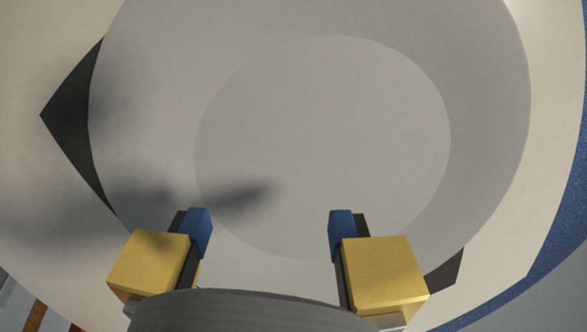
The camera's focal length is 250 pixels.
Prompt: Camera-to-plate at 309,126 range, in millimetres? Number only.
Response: 120

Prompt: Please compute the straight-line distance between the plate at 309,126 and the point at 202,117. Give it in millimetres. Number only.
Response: 53

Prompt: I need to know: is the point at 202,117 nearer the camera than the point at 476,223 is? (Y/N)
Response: Y

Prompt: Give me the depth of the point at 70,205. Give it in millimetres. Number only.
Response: 150

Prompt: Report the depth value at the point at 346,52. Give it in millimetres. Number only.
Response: 101

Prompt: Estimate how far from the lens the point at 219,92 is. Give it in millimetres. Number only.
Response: 108

